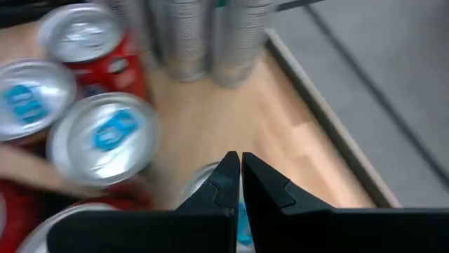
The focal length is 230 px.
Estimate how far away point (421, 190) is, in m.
1.295
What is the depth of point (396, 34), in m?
1.789
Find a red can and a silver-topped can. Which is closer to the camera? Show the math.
Red can: at (83, 36), depth ≈ 16.0 cm
Silver-topped can: at (38, 83), depth ≈ 12.9 cm
Compare the depths: 12.9 < 16.0
Closer to the camera: silver-topped can
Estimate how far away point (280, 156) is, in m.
0.420
